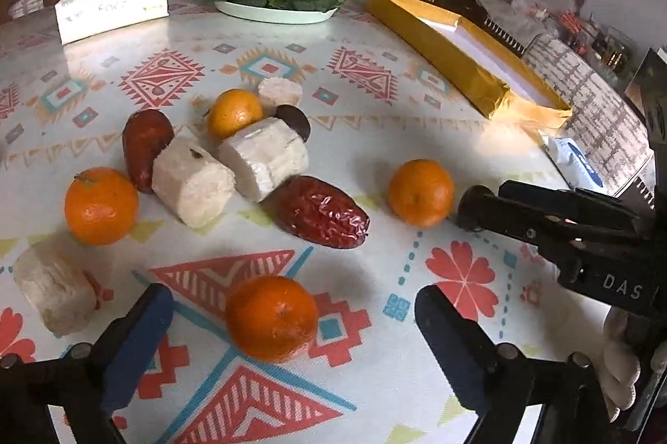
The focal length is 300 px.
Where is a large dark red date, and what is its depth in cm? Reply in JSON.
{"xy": [311, 208], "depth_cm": 12.7}
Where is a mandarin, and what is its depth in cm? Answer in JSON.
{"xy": [271, 314], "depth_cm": 9.3}
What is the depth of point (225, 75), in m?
0.221
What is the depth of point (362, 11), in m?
0.415
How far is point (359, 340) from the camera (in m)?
0.117
